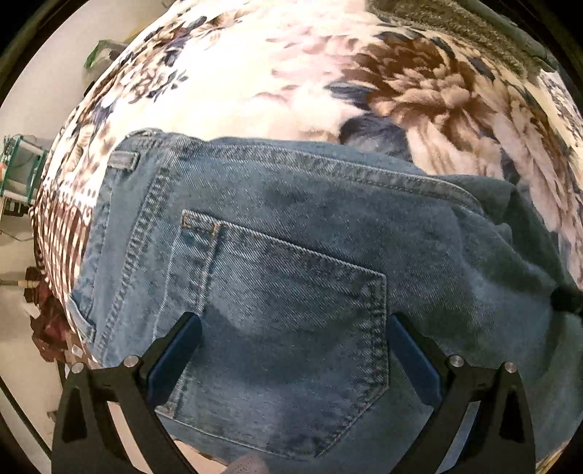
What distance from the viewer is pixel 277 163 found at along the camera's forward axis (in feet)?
0.369

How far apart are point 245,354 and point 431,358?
0.088 meters

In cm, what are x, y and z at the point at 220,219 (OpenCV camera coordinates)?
(-3.9, -1.3, 11.2)

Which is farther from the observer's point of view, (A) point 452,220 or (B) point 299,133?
(B) point 299,133

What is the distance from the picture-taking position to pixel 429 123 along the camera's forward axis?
126 mm

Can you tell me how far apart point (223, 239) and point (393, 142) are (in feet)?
0.407

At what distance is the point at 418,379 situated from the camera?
68 mm

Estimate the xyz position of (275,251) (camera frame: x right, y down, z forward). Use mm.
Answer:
(-9, 3, 108)

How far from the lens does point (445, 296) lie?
0.307 ft

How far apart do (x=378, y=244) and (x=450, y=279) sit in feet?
0.149

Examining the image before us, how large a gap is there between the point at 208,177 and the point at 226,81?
0.400 ft

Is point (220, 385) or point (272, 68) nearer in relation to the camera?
point (220, 385)

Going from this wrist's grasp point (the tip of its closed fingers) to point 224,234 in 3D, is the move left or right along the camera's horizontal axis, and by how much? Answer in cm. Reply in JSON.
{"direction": "left", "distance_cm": 3.6}

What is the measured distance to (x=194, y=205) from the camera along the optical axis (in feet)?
0.375

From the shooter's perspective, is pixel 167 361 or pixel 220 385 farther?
pixel 220 385

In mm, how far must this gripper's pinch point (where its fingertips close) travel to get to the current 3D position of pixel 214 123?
147

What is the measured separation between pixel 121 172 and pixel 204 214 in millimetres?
91

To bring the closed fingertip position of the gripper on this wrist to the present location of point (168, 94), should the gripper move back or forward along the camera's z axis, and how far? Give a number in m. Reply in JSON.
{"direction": "forward", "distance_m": 0.043}

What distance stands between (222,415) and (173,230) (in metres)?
0.115

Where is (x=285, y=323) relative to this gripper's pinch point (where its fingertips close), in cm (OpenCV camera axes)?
(-0.4, 0.4, -2.6)

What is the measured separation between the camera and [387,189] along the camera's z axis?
0.106m

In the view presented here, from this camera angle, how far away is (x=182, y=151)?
0.387ft

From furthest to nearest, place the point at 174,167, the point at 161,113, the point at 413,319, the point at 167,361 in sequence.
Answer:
the point at 161,113
the point at 174,167
the point at 413,319
the point at 167,361

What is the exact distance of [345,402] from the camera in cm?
9.6

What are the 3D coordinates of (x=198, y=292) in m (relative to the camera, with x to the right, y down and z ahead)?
(-0.052, 0.026, 0.110)

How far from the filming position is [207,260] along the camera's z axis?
111mm

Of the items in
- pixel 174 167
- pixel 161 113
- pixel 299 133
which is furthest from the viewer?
pixel 161 113
